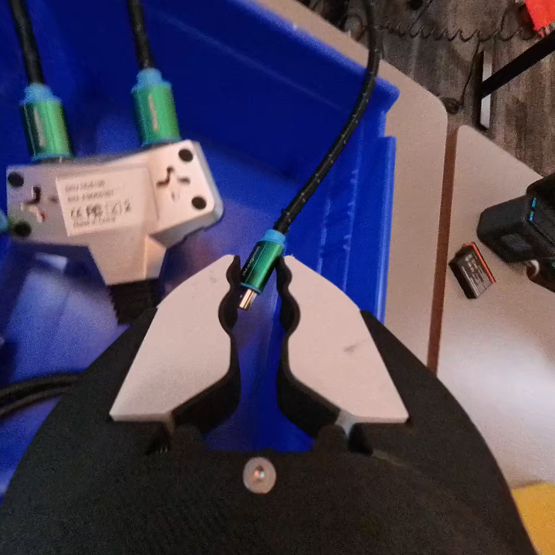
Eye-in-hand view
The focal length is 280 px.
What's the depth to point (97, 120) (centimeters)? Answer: 19.7 cm
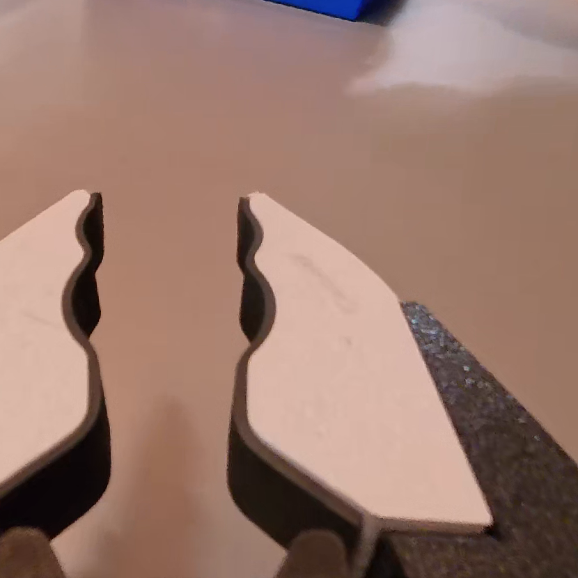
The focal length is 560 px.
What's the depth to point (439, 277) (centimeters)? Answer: 27.0 cm
